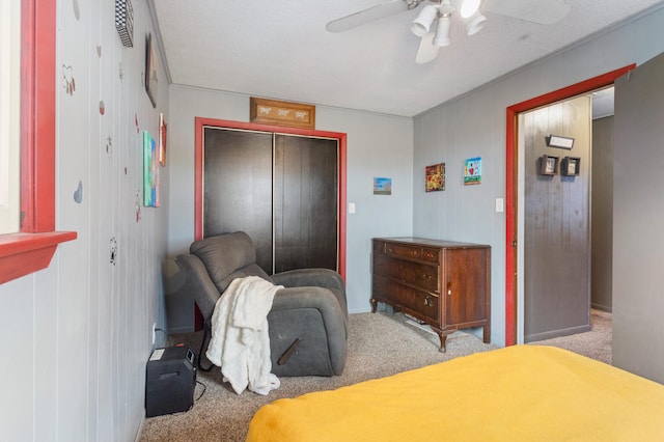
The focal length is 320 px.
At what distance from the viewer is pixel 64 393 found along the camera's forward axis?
73 cm

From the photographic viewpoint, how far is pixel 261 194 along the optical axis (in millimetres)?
3369

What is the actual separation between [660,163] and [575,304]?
1911 millimetres

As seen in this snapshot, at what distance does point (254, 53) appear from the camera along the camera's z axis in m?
2.43

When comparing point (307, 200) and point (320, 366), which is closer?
point (320, 366)

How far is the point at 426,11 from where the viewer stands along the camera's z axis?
1.53m

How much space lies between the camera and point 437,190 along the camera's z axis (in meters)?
3.55

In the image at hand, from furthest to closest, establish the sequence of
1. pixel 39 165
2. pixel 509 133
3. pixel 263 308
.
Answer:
pixel 509 133, pixel 263 308, pixel 39 165

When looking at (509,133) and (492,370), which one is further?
(509,133)

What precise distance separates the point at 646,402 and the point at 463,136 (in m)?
2.73

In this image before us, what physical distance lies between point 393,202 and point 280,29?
7.76 feet

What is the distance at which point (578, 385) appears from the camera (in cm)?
100

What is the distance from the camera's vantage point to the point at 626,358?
185 cm

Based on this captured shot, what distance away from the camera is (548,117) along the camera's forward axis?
9.71 feet

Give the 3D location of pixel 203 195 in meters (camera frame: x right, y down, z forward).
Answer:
(-1.27, -0.25, 3.16)

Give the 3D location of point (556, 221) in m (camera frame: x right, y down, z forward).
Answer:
(2.13, 0.00, 3.01)

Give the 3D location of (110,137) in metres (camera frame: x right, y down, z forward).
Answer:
(-0.76, -0.29, 1.09)

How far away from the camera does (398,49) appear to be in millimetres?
2340

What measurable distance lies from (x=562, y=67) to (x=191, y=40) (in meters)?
2.72

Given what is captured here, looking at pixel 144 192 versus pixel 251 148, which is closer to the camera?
pixel 144 192

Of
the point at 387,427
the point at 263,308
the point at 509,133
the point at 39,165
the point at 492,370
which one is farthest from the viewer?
the point at 509,133

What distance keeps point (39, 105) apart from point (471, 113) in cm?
331

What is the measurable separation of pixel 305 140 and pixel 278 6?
172 centimetres
